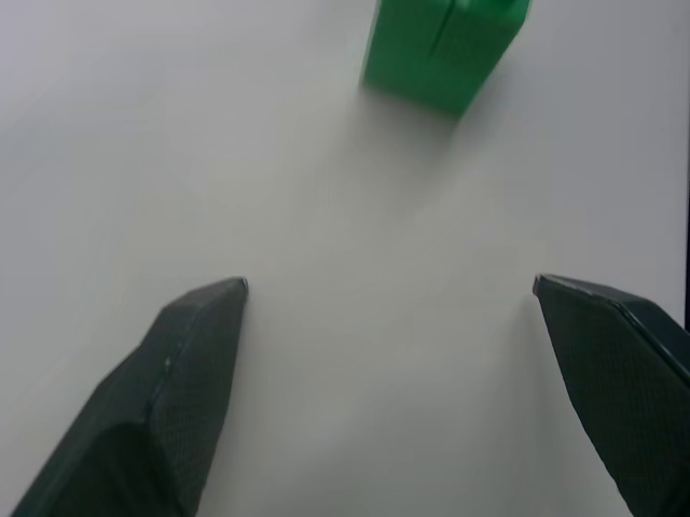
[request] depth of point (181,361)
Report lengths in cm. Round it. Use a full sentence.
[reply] The camera sees point (181,361) at a depth of 6 cm.
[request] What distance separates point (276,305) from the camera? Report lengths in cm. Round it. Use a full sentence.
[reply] Point (276,305) is at a depth of 10 cm.
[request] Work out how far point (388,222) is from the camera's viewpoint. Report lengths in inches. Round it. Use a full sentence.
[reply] Point (388,222) sits 4 in from the camera.
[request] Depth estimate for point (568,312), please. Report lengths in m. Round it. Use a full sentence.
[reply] The camera is separated from point (568,312) by 0.09 m.
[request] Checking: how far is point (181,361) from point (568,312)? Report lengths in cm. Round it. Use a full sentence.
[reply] The straight-line distance between point (181,361) and point (568,312) is 7 cm.
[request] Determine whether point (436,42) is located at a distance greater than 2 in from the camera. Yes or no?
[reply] Yes
